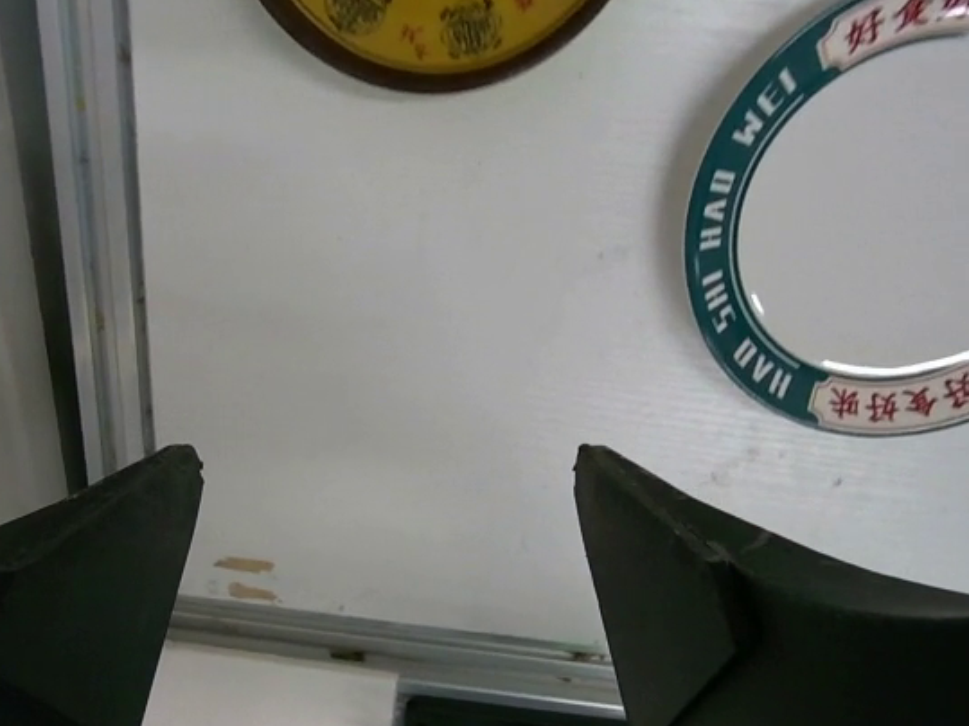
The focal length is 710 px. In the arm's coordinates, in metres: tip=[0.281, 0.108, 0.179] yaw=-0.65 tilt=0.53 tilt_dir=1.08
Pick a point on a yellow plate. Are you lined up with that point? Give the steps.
Yellow plate: pixel (407, 15)
Going straight down, the gripper lands at: (432, 284)
Offset right in the picture ≈ -0.009 m
Offset up in the picture ≈ 0.103 m
Picture right, in the arm's axes = (cos(yaw), sin(yaw)) = (cos(-0.65), sin(-0.65)) = (0.796, -0.605)
Picture up, in the arm's axes = (-sin(yaw), cos(yaw)) = (0.605, 0.796)
Move = offset right × picture right + offset up × picture up = -0.009 × (0.796, -0.605) + 0.103 × (0.605, 0.796) = (0.055, 0.087) m
New position = tip + move = (0.281, 0.108) + (0.055, 0.087) = (0.336, 0.195) m
Distance to move = √(0.055² + 0.087²) = 0.103 m
Lined up (within 0.02 m)? 0.103 ≥ 0.02, so no
